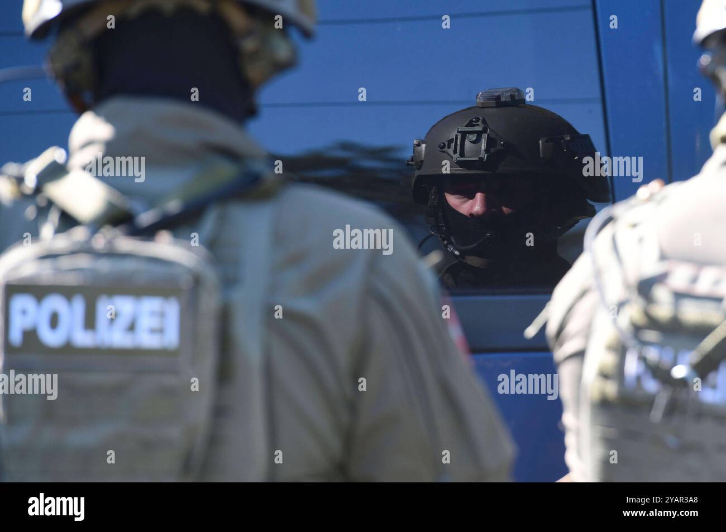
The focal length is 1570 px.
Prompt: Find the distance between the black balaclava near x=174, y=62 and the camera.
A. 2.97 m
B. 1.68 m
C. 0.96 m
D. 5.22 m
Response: B

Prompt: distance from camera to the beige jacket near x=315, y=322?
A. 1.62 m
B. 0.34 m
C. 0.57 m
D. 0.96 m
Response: A

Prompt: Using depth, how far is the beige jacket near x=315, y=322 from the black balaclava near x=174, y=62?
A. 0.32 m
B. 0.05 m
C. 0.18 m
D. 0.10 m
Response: A

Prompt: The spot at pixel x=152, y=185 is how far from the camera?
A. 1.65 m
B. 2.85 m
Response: A

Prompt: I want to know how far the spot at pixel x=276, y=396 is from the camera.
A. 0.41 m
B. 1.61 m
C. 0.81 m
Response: B

